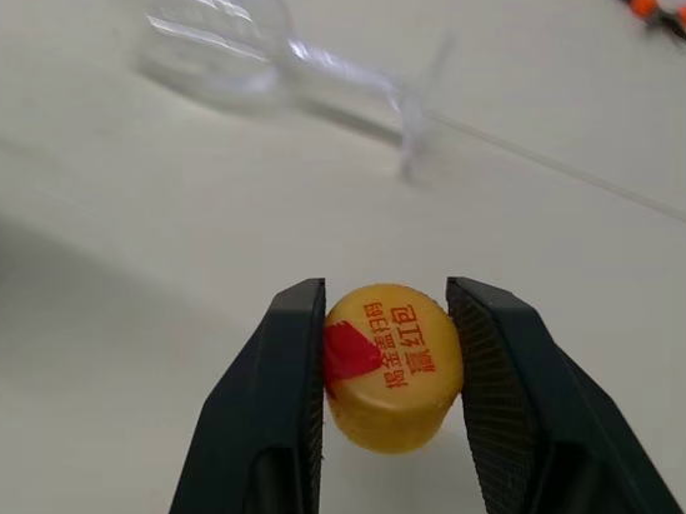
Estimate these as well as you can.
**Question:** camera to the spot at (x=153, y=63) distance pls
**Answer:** About 11.7 inches

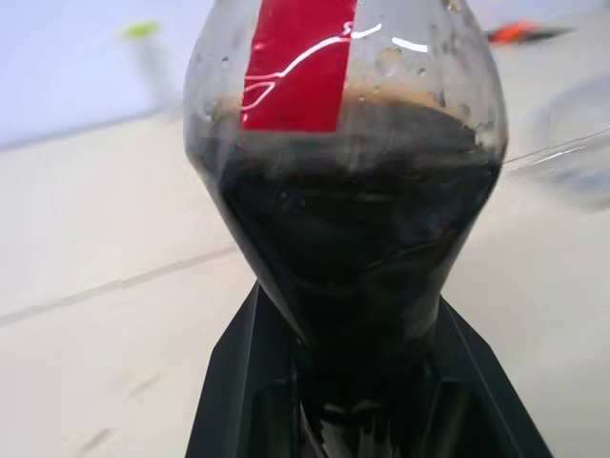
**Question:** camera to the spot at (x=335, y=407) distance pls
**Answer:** About 2.6 inches

